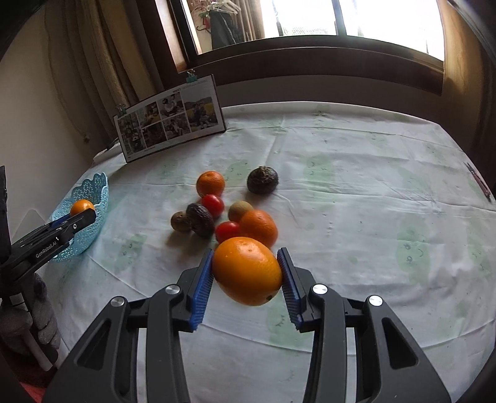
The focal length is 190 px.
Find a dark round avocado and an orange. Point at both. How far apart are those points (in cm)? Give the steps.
Dark round avocado: at (262, 181), depth ≈ 22.8 cm
Orange: at (247, 272), depth ≈ 9.0 cm
Gap in the image plane ≈ 6.5 cm
Depth gap = 22.8 - 9.0 = 13.8 cm
Distance = √(gap in the image plane² + depth gap²) = √(6.5² + 13.8²) = 15.3 cm
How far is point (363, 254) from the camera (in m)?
0.15
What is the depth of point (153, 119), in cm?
39.4
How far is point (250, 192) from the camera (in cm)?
24.5
